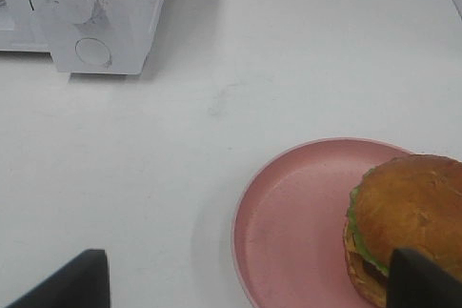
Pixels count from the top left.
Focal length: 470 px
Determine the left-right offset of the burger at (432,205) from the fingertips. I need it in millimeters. 114 mm to the right
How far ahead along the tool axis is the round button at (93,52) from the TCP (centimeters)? 40.5 cm
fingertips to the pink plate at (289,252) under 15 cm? No
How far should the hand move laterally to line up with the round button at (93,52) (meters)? 0.154 m to the left
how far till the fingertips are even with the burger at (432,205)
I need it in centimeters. 15.7 cm
